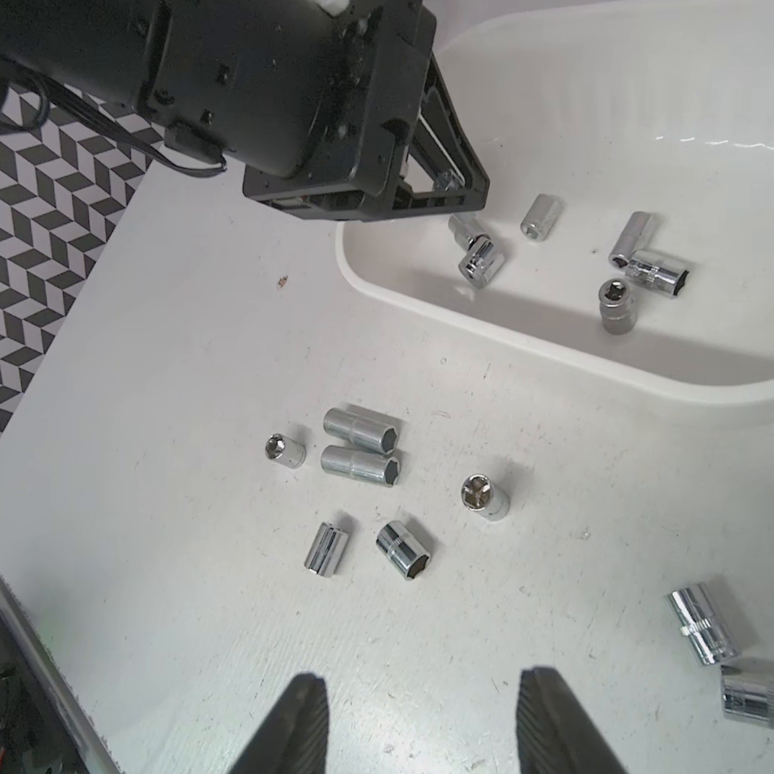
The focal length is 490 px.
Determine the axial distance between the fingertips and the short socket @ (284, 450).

Approx. 19.4 cm

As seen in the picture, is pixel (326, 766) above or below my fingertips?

Below

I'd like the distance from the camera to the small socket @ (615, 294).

Approx. 23.1 cm

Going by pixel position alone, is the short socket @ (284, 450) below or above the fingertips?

Above

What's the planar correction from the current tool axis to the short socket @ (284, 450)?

6.3 cm left, then 7.1 cm down

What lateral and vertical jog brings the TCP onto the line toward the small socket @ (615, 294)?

10.6 cm right, then 2.7 cm up

